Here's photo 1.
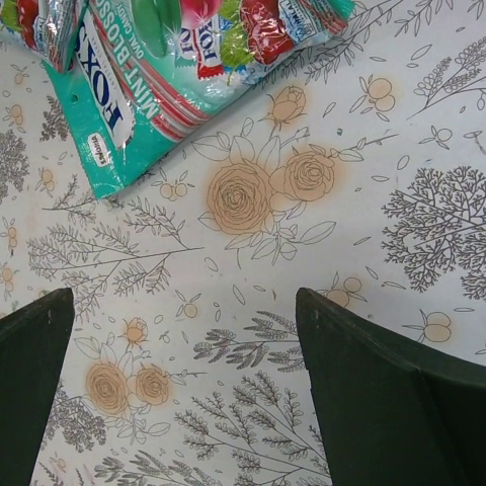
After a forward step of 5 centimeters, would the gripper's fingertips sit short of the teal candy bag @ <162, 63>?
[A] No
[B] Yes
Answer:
[B]
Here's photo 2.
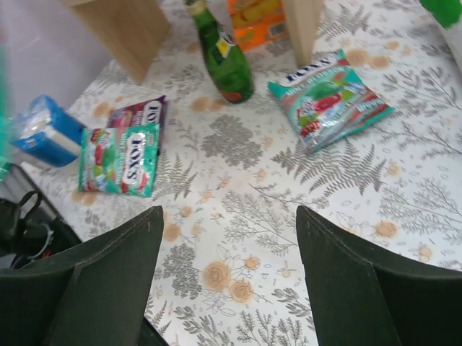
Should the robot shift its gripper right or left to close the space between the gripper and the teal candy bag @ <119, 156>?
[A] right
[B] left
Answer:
[B]
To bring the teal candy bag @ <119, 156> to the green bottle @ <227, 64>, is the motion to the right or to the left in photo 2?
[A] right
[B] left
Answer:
[A]
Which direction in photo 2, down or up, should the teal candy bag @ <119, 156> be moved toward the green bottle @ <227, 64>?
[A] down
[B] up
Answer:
[B]
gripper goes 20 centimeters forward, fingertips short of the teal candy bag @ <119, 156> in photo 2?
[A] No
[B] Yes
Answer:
[B]
